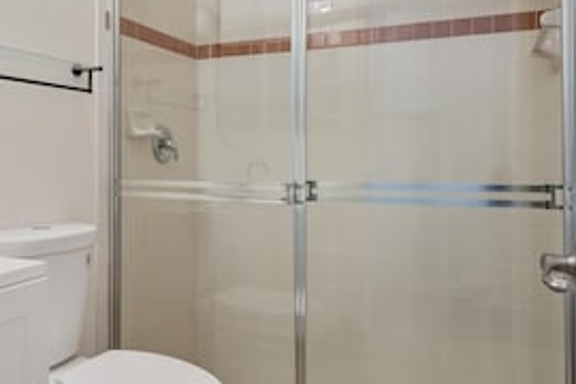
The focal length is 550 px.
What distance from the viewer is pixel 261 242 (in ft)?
7.03

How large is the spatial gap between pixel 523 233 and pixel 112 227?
4.71ft

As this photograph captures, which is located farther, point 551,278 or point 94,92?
point 94,92

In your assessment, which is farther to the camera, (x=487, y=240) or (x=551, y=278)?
(x=487, y=240)

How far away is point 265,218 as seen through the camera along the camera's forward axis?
210 cm

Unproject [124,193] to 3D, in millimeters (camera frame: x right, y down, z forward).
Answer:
(-659, 4, 2104)

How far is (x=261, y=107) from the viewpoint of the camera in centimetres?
211

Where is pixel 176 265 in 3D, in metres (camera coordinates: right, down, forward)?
(-0.48, 0.30, 2.23)

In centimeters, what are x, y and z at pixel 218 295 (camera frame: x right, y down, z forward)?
(-31, 42, 227)

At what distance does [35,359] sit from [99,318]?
3.35ft

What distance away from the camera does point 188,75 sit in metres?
2.25

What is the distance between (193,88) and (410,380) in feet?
4.62

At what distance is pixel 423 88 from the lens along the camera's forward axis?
202 cm

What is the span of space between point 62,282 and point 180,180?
2.34 feet

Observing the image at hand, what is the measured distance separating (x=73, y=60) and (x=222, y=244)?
911 millimetres

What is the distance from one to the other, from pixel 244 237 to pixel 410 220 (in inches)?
24.0

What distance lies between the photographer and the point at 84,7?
190 centimetres

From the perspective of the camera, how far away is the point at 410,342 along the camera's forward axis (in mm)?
2186

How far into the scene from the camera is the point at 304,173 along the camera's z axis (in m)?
1.96

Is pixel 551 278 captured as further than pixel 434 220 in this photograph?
No

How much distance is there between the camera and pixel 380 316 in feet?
7.16
